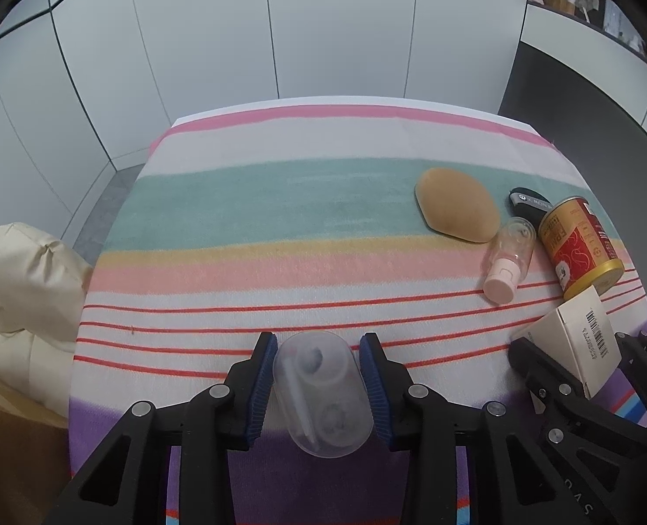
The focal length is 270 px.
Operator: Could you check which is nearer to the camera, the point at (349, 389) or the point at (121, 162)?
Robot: point at (349, 389)
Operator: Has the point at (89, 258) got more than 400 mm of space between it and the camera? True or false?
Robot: True.
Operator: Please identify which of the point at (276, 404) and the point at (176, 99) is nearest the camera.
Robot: point at (276, 404)
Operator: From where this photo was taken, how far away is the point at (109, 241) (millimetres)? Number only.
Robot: 162
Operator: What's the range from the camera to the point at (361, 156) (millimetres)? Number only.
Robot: 213
